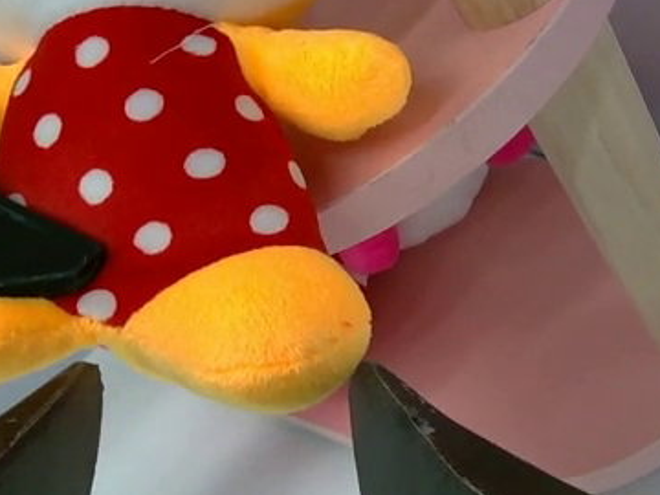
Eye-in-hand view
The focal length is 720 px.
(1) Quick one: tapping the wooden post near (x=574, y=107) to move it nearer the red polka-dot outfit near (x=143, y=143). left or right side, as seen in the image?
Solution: Right.
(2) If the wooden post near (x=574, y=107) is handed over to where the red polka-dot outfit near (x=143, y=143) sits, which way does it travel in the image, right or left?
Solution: Left.
